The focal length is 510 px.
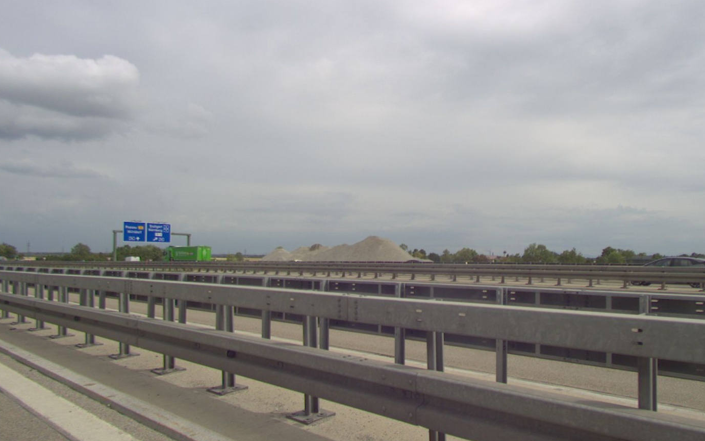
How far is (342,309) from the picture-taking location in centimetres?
1465

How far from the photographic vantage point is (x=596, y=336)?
8800 mm

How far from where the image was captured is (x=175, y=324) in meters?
11.2

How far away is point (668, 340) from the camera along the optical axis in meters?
8.26

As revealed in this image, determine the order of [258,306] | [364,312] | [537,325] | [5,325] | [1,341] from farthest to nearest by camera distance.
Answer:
[258,306] > [364,312] > [5,325] > [537,325] > [1,341]

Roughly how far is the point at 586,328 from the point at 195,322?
8.88 m

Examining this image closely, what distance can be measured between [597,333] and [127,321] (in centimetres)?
976

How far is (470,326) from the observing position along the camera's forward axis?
10542mm

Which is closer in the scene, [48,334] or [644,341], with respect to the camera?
[644,341]

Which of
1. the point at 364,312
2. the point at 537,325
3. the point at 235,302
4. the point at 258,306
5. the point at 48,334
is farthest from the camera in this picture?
the point at 235,302

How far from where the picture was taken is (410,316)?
12568mm

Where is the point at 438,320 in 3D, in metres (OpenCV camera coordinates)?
(1.98, 2.25, 11.52)

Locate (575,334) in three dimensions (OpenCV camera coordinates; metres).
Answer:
(4.12, 2.05, 9.02)

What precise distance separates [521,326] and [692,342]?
3131mm

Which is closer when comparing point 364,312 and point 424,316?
point 424,316

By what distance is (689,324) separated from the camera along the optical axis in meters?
2.12

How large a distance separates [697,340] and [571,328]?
7.26ft

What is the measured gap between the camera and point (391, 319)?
475 inches

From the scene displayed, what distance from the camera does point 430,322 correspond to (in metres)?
11.3

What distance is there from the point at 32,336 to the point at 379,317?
23.0ft

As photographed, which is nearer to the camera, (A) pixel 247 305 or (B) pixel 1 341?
(B) pixel 1 341

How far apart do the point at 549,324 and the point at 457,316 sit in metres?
2.44

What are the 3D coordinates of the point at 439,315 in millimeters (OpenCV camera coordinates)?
(2174, 2316, 12437)
